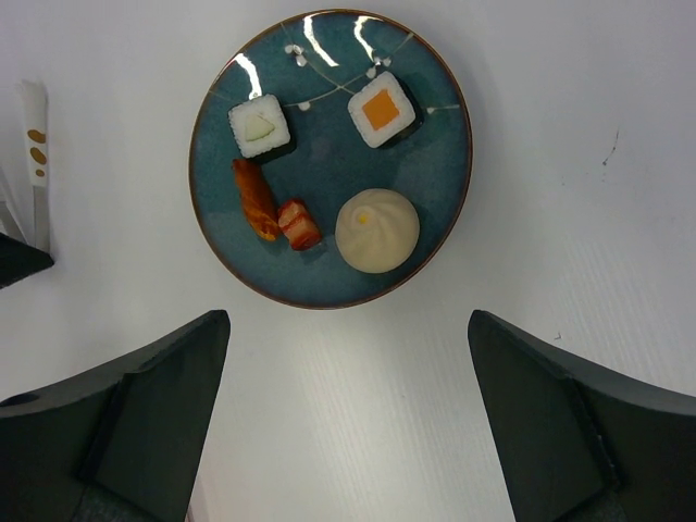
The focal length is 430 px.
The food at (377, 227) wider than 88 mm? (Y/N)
N.
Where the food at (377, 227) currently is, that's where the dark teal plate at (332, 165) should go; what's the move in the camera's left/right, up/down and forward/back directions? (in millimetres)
Right: 32 mm, down: 52 mm and back: 51 mm.
